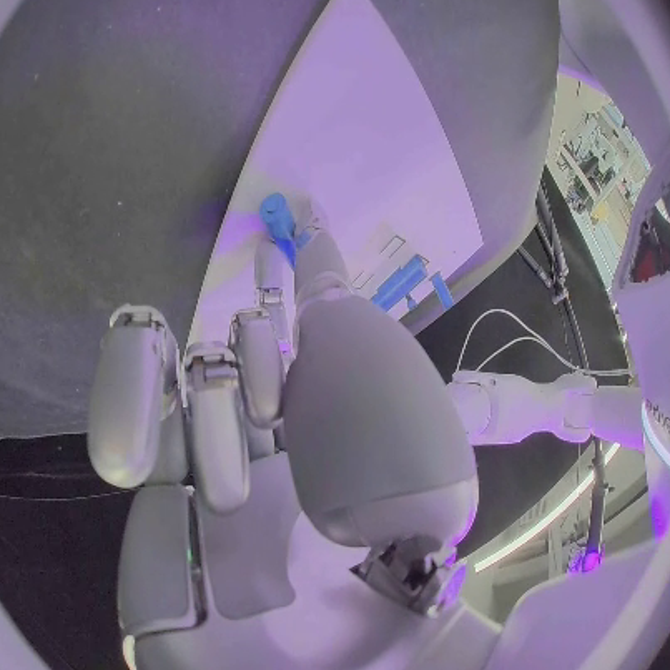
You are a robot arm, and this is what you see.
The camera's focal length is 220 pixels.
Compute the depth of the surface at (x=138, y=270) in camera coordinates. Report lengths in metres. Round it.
Somewhere near 0.09 metres.

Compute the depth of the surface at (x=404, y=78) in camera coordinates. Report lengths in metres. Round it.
Somewhere near 0.07 metres.

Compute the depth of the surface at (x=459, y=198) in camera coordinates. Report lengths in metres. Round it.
Somewhere near 0.18 metres.

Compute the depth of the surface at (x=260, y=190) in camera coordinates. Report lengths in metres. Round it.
Somewhere near 0.09 metres.

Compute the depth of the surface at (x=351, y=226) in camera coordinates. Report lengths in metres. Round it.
Somewhere near 0.15 metres.

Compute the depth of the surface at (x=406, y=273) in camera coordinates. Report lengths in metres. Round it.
Somewhere near 0.19 metres.

